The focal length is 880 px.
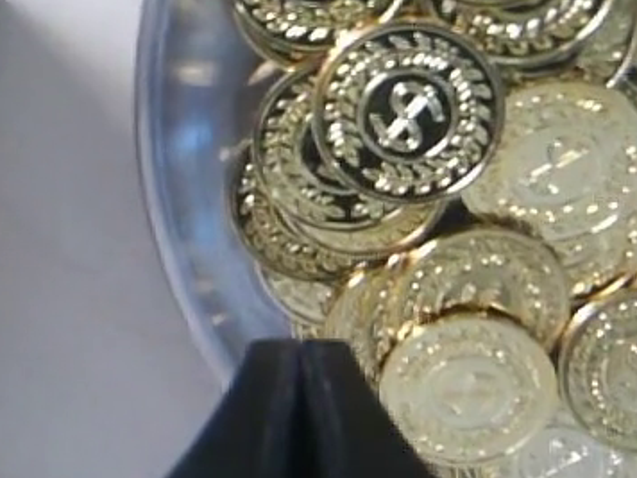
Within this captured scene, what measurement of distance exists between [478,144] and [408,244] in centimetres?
2.3

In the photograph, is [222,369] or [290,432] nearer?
[290,432]

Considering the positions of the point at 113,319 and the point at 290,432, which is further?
the point at 113,319

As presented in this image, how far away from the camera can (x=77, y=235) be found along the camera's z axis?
18.7 cm

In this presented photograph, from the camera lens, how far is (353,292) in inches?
6.82

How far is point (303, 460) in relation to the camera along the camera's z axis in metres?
0.100

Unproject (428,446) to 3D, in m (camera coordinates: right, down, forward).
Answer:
(0.022, 0.041, 0.178)

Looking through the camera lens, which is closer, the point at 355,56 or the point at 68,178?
the point at 355,56

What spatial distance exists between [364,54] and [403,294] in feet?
0.154

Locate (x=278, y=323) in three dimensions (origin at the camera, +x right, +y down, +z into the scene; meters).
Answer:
(-0.008, 0.017, 0.179)

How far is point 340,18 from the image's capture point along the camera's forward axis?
155mm

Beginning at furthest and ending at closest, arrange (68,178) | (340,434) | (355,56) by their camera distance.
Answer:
(68,178) → (355,56) → (340,434)

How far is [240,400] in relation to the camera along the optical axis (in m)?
0.098

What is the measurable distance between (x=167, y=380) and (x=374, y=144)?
0.075 m

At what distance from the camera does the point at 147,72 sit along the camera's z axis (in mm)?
156

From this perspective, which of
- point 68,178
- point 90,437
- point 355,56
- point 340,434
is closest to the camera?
point 340,434

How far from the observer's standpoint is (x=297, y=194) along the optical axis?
16.8 cm

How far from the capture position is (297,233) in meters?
0.171

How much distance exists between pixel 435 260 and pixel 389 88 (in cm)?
3.4

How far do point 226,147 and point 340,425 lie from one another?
0.084 m

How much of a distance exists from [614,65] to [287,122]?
59 mm

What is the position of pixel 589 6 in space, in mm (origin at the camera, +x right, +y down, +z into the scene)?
(46, -40, 150)

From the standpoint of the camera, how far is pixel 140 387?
0.200m
